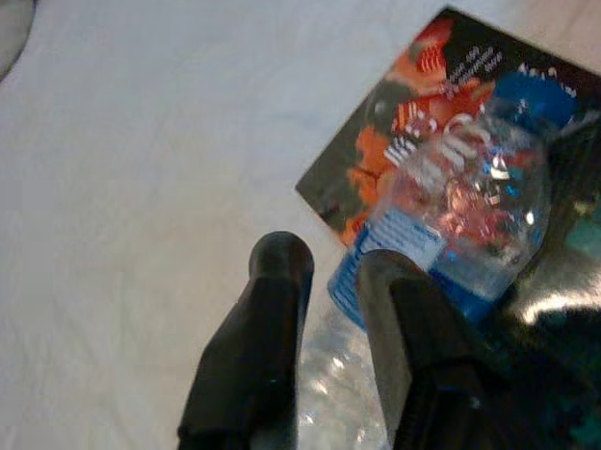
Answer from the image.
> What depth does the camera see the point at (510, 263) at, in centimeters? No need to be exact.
Roughly 15 centimeters
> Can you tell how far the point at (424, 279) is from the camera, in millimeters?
Roughly 79 millimeters
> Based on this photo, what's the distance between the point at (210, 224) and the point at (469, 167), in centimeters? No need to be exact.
Roughly 22 centimeters
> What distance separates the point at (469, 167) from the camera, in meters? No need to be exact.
Roughly 0.15 meters
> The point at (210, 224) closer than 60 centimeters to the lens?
Yes
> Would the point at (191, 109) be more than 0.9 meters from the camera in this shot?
No
